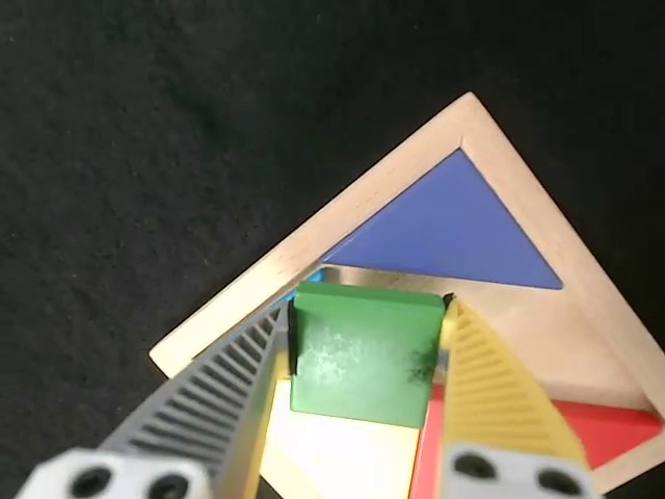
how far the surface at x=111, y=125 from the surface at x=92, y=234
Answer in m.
0.033 m

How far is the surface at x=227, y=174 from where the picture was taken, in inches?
5.2 in

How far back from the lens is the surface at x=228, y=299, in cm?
13.9 cm

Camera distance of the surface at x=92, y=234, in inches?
5.6 in

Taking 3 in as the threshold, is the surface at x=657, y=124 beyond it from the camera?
yes

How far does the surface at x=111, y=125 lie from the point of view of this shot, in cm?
13.3 cm

